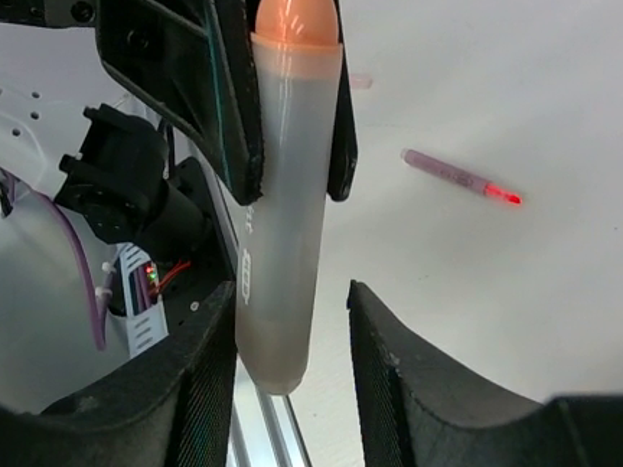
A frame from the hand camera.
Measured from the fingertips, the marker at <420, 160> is 32.0 centimeters away.
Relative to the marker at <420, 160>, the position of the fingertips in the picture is lower.
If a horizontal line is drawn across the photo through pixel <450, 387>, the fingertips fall above it.
